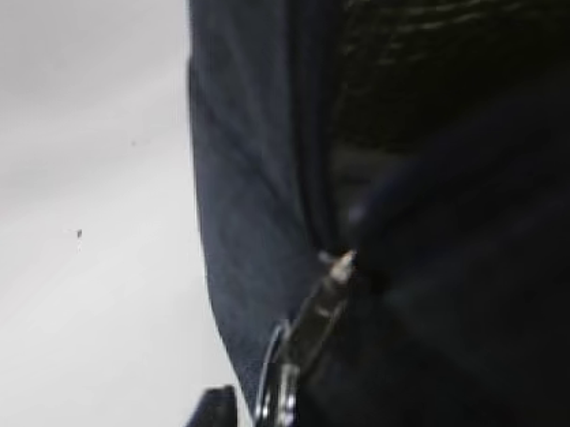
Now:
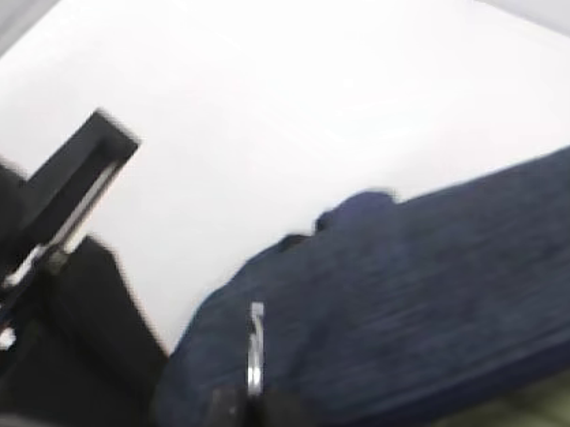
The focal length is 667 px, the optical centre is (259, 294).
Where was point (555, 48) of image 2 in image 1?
out of view
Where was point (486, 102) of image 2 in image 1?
out of view
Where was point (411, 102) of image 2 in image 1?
out of view
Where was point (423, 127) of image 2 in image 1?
out of view
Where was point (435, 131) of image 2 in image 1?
out of view
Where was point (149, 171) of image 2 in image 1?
out of view
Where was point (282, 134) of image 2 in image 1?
out of view
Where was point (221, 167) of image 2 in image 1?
out of view
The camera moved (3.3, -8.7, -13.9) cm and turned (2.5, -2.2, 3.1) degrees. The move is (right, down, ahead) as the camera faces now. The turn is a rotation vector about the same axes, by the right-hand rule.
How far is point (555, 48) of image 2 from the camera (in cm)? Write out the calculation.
Same point in image 1: out of view, so can't triangulate
Depth by eye ≈ 51.9 cm
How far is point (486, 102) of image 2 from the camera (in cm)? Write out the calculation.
Same point in image 1: out of view, so can't triangulate
Depth by eye ≈ 48.7 cm
